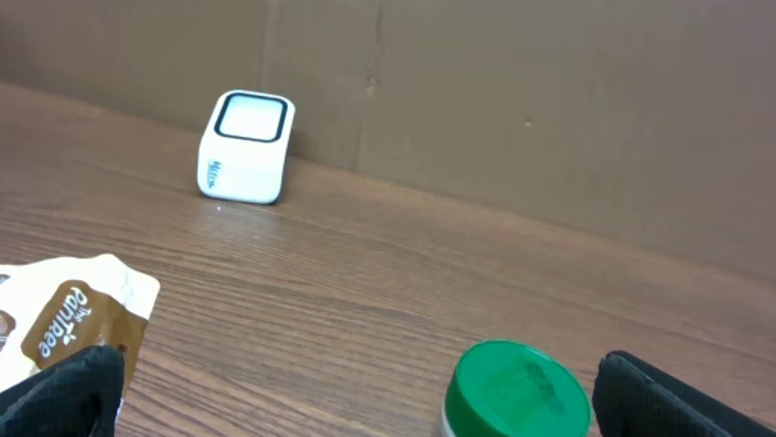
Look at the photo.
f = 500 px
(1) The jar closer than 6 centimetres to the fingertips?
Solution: no
